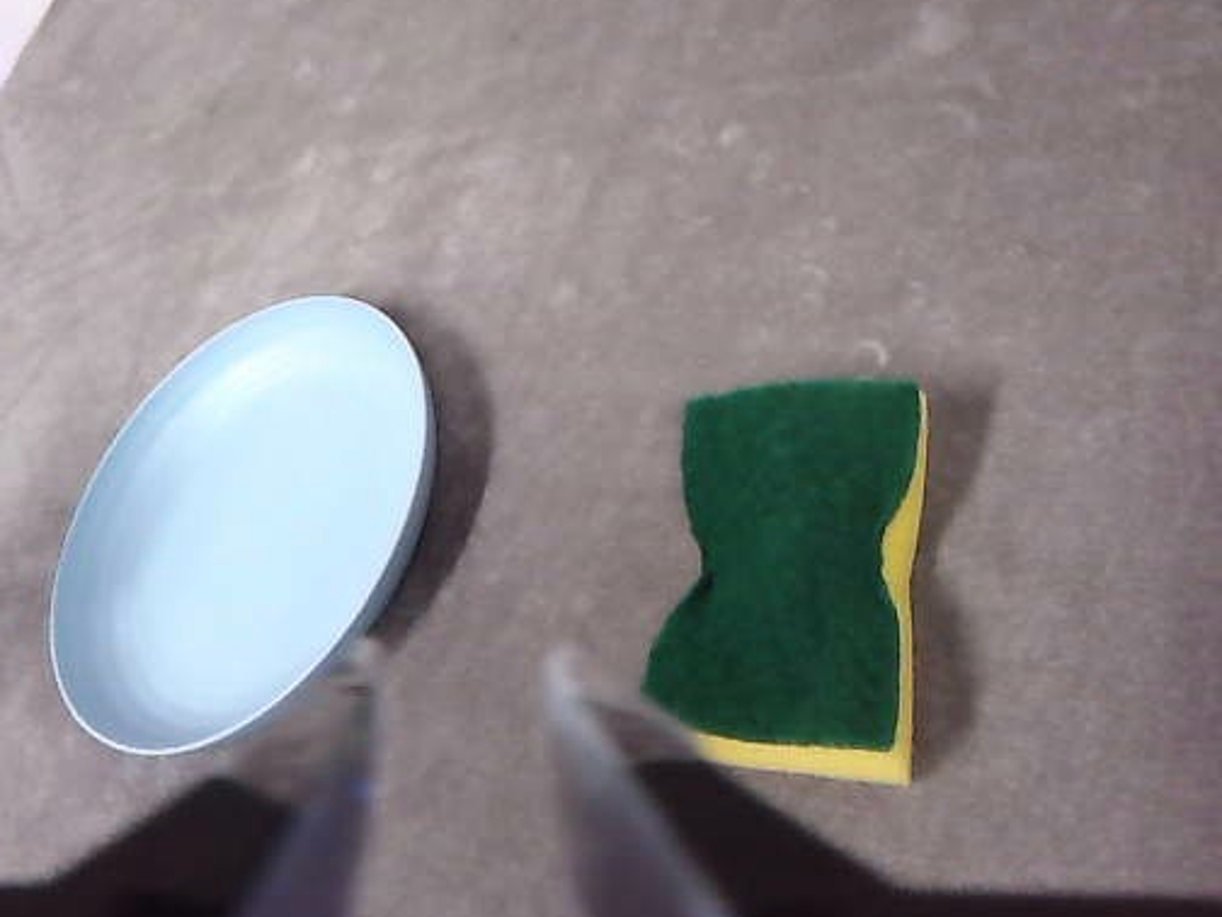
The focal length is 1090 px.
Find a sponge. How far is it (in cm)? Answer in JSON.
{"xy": [781, 656], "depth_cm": 27.3}
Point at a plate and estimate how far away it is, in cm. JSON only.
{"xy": [243, 530], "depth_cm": 46.4}
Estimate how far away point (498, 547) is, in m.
0.387
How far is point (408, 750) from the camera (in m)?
0.367
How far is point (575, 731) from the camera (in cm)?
11.1
